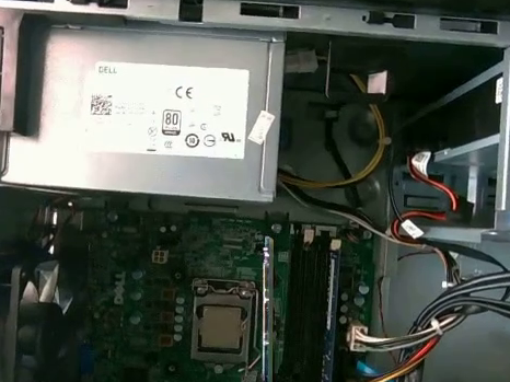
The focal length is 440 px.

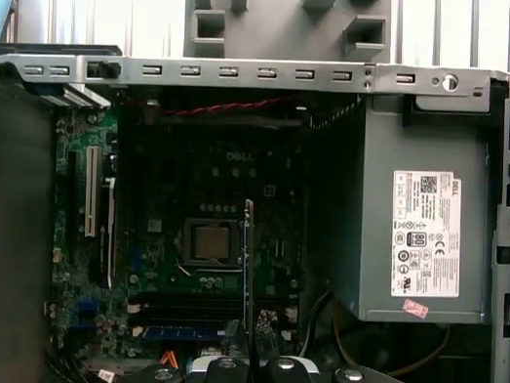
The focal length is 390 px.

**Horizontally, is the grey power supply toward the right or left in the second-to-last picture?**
Left

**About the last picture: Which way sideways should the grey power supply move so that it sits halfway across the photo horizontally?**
Left

